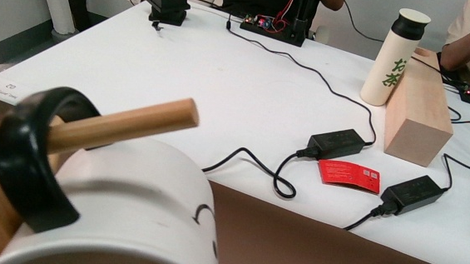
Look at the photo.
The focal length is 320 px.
### In OpenGL-style texture coordinates with v = 0 at the bottom of the image, which has the smaller v, the bottle near (402, 41) or the cup?
the cup

### If the photo is revealed on screen with a downward wipe, which of the bottle near (402, 41) or the cup shows up first?
the bottle

### Which piece, left or right, would the cup land in if the picture were sliced top to bottom at a point between the wooden block near (418, 128) and the cup?
left

### A person stands across from the camera looking straight at it. To that person, is the cup on the right or left side of the wooden block near (418, 128)?
right

